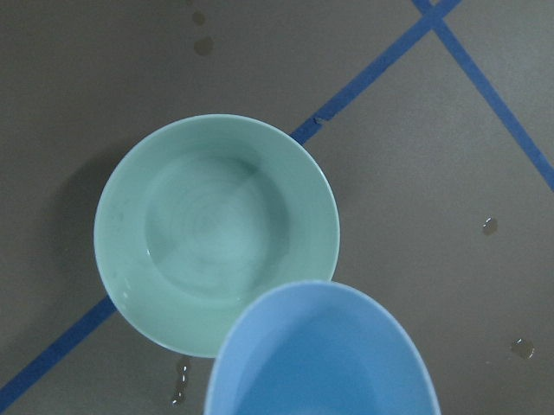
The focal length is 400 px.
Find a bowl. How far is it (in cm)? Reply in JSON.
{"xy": [216, 212], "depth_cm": 22.2}
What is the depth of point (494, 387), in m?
0.28
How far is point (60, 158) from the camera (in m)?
0.21
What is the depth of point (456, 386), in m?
0.27
